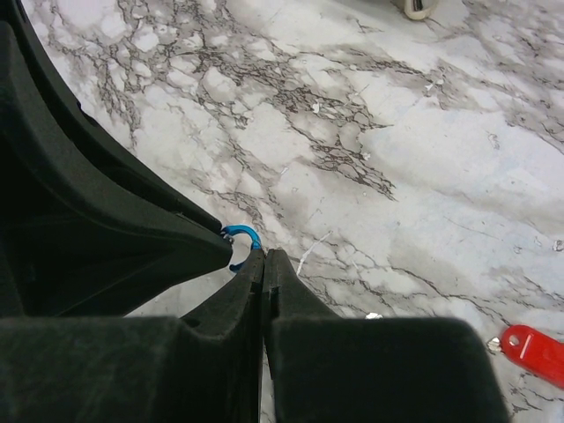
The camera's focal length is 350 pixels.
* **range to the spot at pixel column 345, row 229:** 23.1 centimeters
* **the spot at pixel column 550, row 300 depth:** 20.1 centimeters
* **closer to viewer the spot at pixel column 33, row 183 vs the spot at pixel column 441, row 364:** the spot at pixel column 441, row 364
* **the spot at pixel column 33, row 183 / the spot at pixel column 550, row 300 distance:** 25.3 centimeters
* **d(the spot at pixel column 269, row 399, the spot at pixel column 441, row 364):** 4.4 centimeters
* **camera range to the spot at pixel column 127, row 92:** 29.4 centimeters
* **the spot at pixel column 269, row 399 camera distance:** 6.6 centimeters
